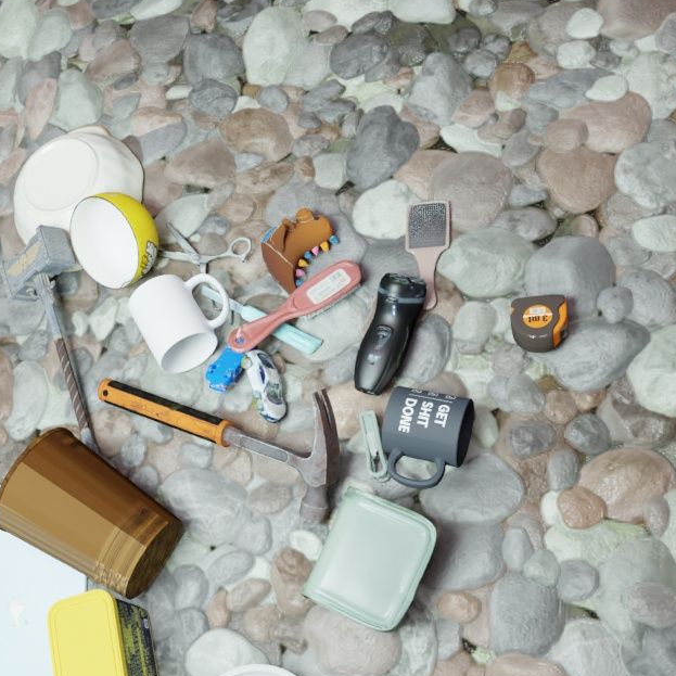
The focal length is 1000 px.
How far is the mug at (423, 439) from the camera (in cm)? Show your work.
Opposite edges: (422, 389), (422, 490)
Real size parallel to the image plane ≈ 10.3 cm
Size in pixels = 490 - 389 = 101 px
Depth = focal length * real size / size in pixels = 1000 * 10.3 / 101 = 102.0 cm
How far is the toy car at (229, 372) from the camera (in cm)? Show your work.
Opposite edges: (244, 352), (209, 389)
Real size parallel to the image plane ≈ 5.9 cm
Size in pixels = sqrt((244 - 209)^2 + (389 - 352)^2) = 51 px
Depth = focal length * real size / size in pixels = 1000 * 5.9 / 51 = 115.7 cm
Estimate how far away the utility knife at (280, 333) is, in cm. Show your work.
Opposite edges: (202, 289), (317, 349)
Real size parallel to the image plane ≈ 15.2 cm
Size in pixels = sqrt((317 - 202)^2 + (349 - 289)^2) = 130 px
Depth = focal length * real size / size in pixels = 1000 * 15.2 / 130 = 116.9 cm
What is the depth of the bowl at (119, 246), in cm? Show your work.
Opposite edges: (113, 192), (113, 288)
Real size parallel to the image plane ≈ 11.8 cm
Size in pixels = 288 - 192 = 96 px
Depth = focal length * real size / size in pixels = 1000 * 11.8 / 96 = 122.9 cm
